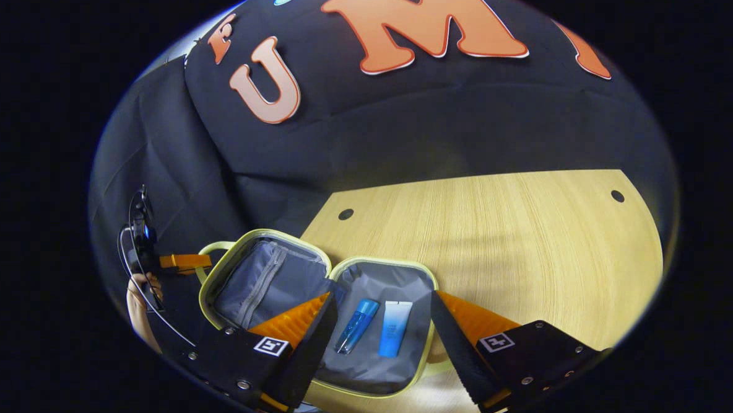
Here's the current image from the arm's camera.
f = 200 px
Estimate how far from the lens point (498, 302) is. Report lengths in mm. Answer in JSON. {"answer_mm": 245}
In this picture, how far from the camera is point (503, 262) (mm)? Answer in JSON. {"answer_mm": 299}
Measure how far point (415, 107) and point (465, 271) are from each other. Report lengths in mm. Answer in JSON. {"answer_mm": 415}
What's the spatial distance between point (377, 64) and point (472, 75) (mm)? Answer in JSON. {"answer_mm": 201}
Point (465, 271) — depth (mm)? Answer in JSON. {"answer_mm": 327}
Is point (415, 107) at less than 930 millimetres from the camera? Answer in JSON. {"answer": true}
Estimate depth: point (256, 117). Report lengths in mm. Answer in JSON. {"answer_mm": 547}
